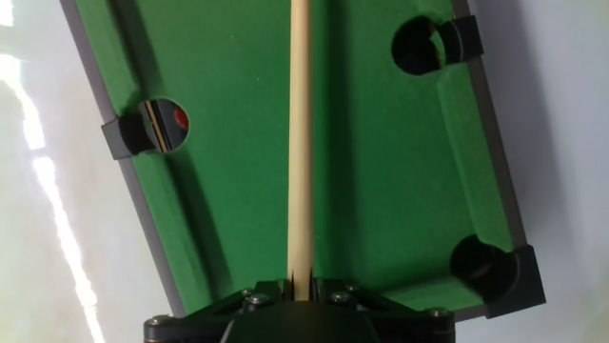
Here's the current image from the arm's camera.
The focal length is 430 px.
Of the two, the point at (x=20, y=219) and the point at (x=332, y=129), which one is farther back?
the point at (x=20, y=219)

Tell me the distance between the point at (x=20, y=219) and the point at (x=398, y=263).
~303 mm

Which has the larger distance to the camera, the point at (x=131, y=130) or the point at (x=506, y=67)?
the point at (x=506, y=67)

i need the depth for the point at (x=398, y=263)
~285 mm

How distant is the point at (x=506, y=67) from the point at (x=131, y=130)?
~270 mm

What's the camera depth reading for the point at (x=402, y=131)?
~274 mm

